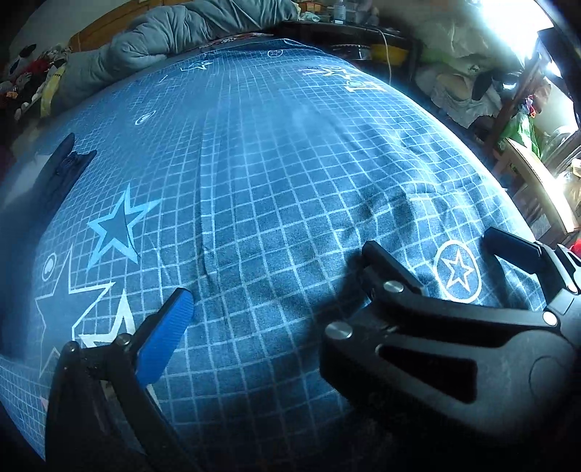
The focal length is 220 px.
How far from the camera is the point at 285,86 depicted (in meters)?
0.28

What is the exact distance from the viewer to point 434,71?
77.5cm

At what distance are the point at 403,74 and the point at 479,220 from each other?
1390 mm

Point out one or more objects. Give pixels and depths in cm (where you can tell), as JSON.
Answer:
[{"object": "bed sheet", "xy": [261, 174], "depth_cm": 17.6}, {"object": "dark navy garment", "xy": [62, 171]}, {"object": "grey quilt", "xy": [174, 36]}]

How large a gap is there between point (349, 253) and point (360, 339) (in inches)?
2.94

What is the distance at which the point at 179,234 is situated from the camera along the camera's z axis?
141 mm

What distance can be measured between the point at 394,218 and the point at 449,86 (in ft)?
3.74

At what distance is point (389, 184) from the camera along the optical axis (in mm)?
165

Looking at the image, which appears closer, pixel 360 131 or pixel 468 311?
pixel 468 311

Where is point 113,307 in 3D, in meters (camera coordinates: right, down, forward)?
(-0.107, 0.044, 0.102)

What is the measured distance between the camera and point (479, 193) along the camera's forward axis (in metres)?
0.15

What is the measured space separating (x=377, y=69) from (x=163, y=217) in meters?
1.38

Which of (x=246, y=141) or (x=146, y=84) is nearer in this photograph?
(x=246, y=141)

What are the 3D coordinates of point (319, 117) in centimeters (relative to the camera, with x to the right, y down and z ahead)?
(3.6, -13.3, 22.9)

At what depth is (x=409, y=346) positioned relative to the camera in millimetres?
59

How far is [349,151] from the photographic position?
19.2cm

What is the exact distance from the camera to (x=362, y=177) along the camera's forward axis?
171mm

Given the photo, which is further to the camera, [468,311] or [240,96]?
[240,96]
